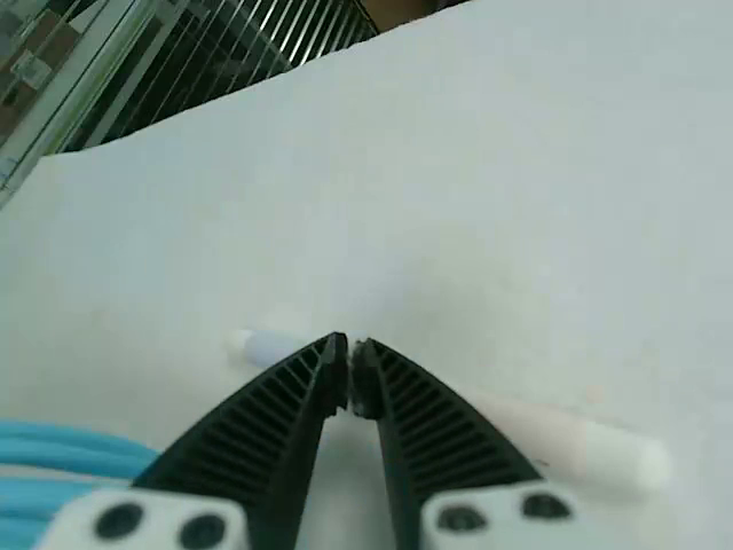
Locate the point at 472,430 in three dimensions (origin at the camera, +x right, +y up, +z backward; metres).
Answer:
(0.018, -0.029, -0.098)

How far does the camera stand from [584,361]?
0.491 feet

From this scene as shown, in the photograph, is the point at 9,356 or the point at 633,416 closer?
the point at 633,416

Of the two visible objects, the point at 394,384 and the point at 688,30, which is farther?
the point at 688,30

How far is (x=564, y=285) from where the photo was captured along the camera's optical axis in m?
0.166

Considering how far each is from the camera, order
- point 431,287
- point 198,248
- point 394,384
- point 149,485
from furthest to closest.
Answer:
point 198,248 > point 431,287 > point 394,384 > point 149,485

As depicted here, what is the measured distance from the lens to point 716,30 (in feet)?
0.618

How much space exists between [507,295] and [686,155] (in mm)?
73

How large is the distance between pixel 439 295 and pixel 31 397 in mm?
265

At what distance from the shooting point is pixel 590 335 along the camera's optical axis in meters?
0.153

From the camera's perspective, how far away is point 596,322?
0.154 m

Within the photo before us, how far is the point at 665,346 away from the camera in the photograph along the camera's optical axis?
5.53 inches

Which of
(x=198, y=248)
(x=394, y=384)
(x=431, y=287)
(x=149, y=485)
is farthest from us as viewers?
(x=198, y=248)

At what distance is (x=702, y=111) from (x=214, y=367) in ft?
0.708

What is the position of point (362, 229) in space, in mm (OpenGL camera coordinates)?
(-8, 21, -233)

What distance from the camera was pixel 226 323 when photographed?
9.78 inches

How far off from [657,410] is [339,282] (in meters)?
0.130

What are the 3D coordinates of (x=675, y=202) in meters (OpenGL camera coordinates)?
(0.092, 0.023, -0.162)

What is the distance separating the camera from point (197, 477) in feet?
0.285

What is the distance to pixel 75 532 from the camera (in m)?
0.069

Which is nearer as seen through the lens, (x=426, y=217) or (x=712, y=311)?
(x=712, y=311)

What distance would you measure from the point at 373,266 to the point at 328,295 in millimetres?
24

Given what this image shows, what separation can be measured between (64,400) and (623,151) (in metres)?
0.301
